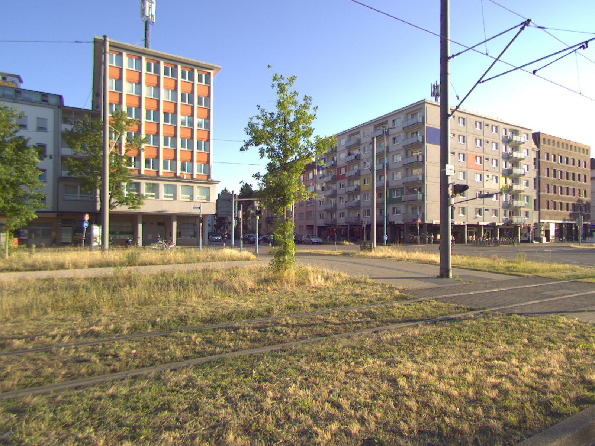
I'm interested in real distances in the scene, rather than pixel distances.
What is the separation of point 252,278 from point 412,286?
4370 millimetres

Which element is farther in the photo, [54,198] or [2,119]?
[54,198]

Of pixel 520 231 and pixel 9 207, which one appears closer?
pixel 9 207

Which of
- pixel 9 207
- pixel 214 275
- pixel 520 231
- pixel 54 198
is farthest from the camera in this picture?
pixel 520 231

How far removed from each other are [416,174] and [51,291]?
54400 millimetres

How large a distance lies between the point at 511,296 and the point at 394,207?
5324 cm

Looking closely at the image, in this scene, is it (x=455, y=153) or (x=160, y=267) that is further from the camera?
(x=455, y=153)

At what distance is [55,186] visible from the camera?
147ft

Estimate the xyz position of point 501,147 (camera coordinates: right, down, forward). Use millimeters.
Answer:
(36914, -13087, 66001)

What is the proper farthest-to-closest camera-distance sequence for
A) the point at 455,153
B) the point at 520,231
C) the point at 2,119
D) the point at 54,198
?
the point at 520,231 → the point at 455,153 → the point at 54,198 → the point at 2,119

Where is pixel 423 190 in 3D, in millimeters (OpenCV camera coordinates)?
(18974, -4651, 54985)

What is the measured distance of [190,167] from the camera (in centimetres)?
4675

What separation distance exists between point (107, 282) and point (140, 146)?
1206 inches

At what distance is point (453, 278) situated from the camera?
11056 millimetres

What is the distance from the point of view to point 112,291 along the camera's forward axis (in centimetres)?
840

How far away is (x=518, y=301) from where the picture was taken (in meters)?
7.73

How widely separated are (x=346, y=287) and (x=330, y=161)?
227 ft

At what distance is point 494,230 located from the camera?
6398cm

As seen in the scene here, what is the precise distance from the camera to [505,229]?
69.9 metres

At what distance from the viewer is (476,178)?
6152cm

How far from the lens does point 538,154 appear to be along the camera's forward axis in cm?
7095

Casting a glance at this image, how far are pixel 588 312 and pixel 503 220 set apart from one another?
66.0 meters

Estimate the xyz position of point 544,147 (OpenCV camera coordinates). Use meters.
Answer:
(49.04, -14.36, 72.42)
